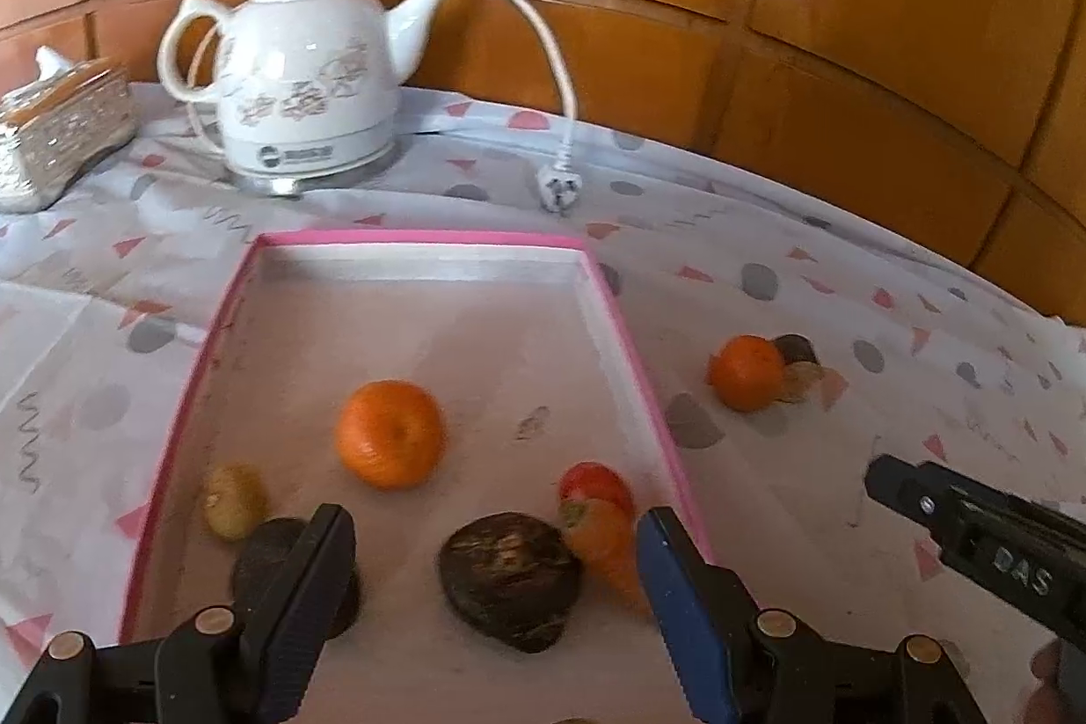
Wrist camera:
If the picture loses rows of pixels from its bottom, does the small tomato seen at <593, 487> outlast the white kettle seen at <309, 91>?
No.

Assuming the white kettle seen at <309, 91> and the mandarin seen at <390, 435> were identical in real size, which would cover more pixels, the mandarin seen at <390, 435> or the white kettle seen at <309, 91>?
The mandarin.

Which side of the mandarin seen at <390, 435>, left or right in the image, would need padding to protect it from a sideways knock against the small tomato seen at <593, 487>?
Right.

